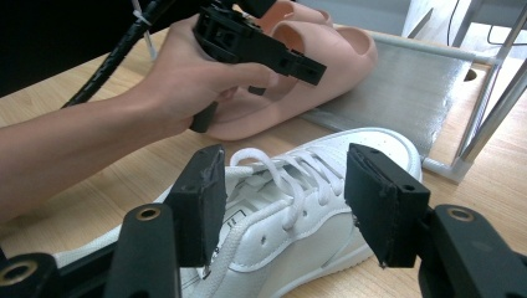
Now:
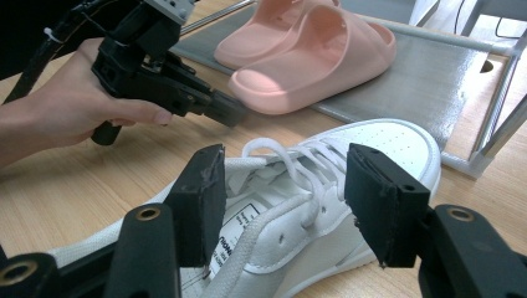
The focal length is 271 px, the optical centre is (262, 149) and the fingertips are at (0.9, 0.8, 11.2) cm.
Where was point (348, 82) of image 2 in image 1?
[331, 93]
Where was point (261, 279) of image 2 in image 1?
[245, 278]
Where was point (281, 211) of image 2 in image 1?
[263, 215]
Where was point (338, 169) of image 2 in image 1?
[321, 176]
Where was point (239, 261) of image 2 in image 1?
[224, 260]
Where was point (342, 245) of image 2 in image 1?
[324, 247]
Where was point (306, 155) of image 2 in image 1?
[291, 164]
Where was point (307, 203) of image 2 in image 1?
[288, 207]
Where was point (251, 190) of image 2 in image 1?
[241, 197]
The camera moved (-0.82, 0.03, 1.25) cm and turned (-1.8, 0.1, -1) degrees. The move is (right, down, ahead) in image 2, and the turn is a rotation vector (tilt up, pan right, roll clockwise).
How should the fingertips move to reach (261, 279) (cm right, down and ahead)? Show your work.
In image 1: (245, 278)
Lens distortion: small
Without the rotation = (245, 278) rotated by (1.8, -0.1, 1) degrees = (243, 267)
Parallax in x = 243 - 261 = -18 px
Pixels from centre = 243 - 262 = -19 px
Depth = (focal length * move right - pixels from centre * move ahead) / parallax = (271 * (-0.82) - (-19) * 1.25) / (-18) = (-222.22 - (-23.75)) / (-18) = -198.47 / (-18) = 11.0 cm
Right of the camera = (x - centre x) * depth / focal length = (261 - 262) * 11.0 / 271 = 0.0 cm
Down from the camera = (y - centre y) * depth / focal length = (279 - 149) * 11.0 / 271 = 5.3 cm
From the fingertips = (right, down, depth) - fingertips = (0.0, 5.3, 11.0) - (0.9, 0.8, 11.2) = (-0.9, 4.5, -0.2) cm
Between the fingers? no
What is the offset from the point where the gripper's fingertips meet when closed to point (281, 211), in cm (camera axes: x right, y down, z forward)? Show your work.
In image 1: (263, 215)
Lens distortion: small
Without the rotation = (263, 215) rotated by (1.8, -0.1, 1) degrees = (261, 206)
Parallax in x = 261 - 281 = -20 px
Pixels from centre = 261 - 262 = -1 px
Depth = (focal length * move right - pixels from centre * move ahead) / parallax = (271 * (-0.82) - (-1) * 1.25) / (-20) = (-222.22 - (-1.25)) / (-20) = -220.97 / (-20) = 11.0 cm
Right of the camera = (x - centre x) * depth / focal length = (281 - 262) * 11.0 / 271 = 0.8 cm
Down from the camera = (y - centre y) * depth / focal length = (211 - 149) * 11.0 / 271 = 2.5 cm
From the fingertips = (right, down, depth) - fingertips = (0.8, 2.5, 11.0) - (0.9, 0.8, 11.2) = (-0.1, 1.7, -0.2) cm
Between the fingers? maybe
